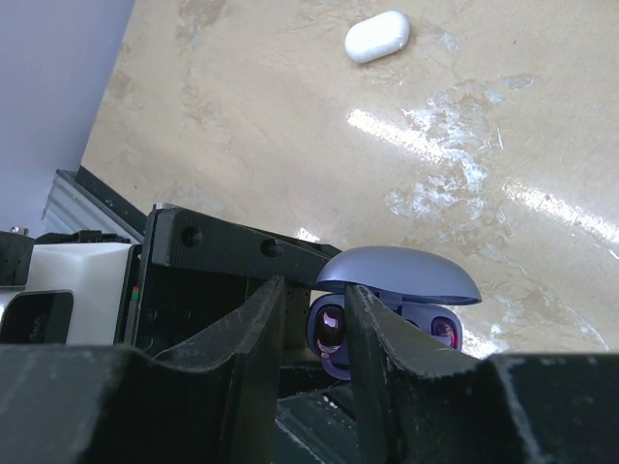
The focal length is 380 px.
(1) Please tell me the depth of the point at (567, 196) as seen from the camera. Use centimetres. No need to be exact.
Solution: 32cm.
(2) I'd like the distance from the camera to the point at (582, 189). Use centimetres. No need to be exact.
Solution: 32cm.
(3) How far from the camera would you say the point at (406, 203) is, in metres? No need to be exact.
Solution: 0.38m.
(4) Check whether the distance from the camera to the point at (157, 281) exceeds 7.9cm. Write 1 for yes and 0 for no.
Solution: 1
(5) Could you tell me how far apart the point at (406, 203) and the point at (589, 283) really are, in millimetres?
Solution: 170mm.
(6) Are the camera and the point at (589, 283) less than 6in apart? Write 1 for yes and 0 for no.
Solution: 0
